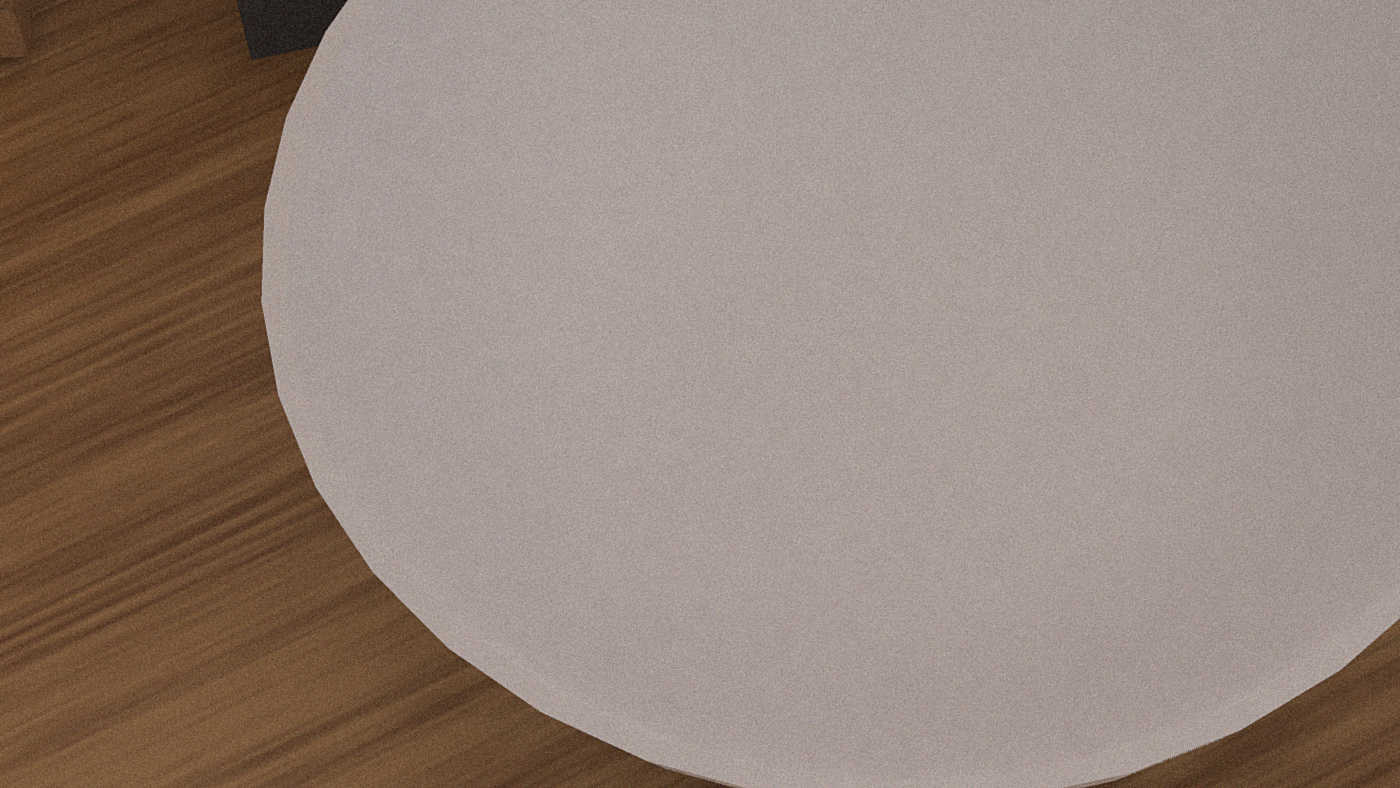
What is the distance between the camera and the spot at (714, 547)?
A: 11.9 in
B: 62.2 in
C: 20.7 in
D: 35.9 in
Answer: C
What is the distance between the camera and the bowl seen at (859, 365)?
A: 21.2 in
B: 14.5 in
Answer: A
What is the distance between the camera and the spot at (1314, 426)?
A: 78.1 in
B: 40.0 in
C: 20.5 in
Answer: C
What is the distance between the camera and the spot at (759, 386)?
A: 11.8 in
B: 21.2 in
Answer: B
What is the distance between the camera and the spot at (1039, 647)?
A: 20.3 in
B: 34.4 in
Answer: A
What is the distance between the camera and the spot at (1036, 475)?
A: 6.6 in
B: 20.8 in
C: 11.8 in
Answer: B
